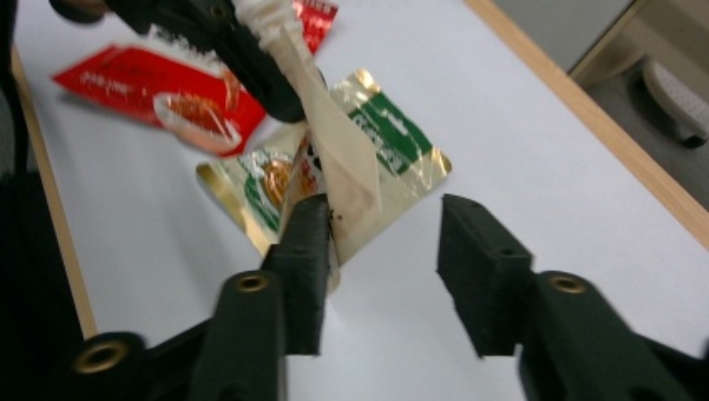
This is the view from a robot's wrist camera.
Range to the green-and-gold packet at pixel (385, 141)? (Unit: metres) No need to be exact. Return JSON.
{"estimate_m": 0.33}
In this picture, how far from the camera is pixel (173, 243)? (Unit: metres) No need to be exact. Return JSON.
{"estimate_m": 0.25}
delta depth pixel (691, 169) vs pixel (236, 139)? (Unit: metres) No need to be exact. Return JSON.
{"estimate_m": 1.15}
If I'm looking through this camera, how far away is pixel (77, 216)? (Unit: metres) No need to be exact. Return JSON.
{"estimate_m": 0.24}
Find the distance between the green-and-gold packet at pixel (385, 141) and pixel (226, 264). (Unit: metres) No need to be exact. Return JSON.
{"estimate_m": 0.17}
